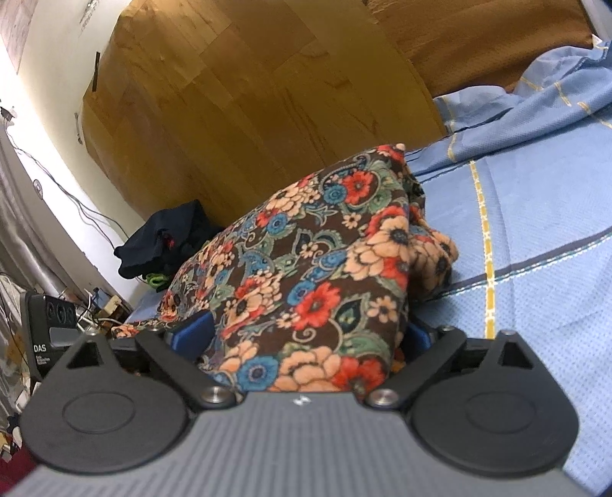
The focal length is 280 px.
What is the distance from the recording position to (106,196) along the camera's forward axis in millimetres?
811

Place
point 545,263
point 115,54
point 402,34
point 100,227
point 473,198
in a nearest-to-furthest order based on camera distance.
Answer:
point 545,263 → point 473,198 → point 402,34 → point 115,54 → point 100,227

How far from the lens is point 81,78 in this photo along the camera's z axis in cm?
56.3

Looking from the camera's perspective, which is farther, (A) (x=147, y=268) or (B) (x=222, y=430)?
(A) (x=147, y=268)

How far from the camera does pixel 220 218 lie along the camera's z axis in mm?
667

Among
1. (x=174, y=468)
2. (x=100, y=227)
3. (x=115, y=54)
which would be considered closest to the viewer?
(x=174, y=468)

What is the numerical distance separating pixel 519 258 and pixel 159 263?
655mm

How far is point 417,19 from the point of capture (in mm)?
287

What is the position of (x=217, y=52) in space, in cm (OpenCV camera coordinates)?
(-15.0, -34.6, 42.4)

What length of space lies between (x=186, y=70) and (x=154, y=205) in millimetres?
402

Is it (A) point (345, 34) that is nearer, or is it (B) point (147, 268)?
(A) point (345, 34)

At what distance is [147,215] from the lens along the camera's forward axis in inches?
30.29

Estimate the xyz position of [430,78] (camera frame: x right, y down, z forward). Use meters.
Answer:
(0.188, -0.236, 0.331)

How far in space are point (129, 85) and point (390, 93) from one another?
57.3cm

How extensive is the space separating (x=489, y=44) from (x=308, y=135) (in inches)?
13.44

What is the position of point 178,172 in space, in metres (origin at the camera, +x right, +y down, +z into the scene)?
(-0.288, -0.166, 0.623)

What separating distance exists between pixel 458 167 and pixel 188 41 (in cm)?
51.7

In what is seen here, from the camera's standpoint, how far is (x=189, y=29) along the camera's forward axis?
0.402 metres

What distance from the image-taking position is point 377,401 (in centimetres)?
5.4

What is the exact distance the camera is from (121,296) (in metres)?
0.856

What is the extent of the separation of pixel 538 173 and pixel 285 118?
40.1cm

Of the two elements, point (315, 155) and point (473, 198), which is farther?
point (315, 155)

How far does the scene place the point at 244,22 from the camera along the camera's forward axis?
37.7cm
